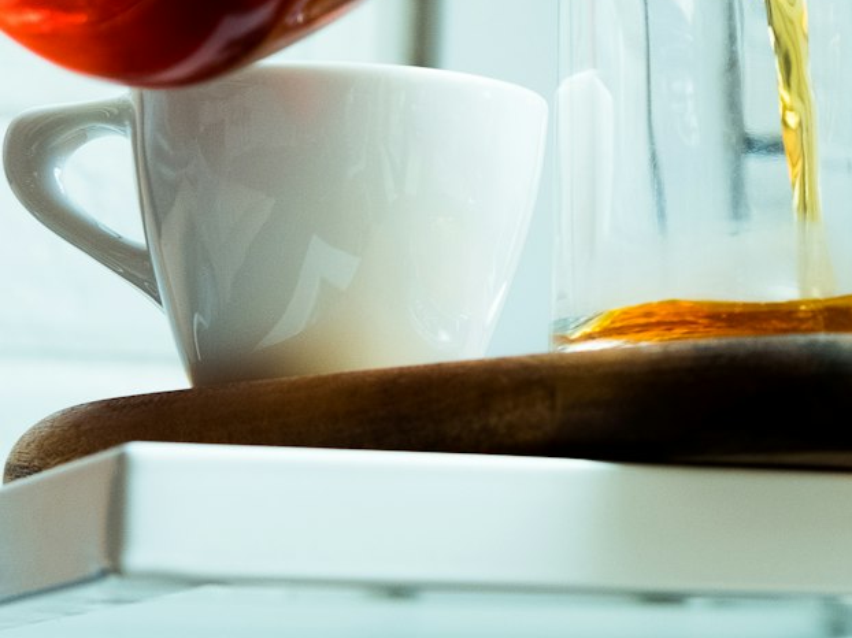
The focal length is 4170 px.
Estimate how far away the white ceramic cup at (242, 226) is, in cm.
72.6
